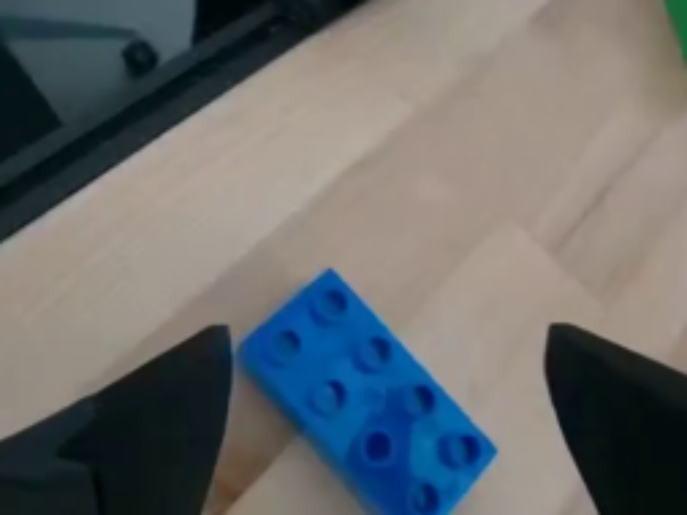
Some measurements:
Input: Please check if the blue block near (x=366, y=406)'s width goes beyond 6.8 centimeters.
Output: no
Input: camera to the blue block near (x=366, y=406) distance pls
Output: 14 centimeters.
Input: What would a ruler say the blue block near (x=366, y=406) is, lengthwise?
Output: About 6 centimeters.
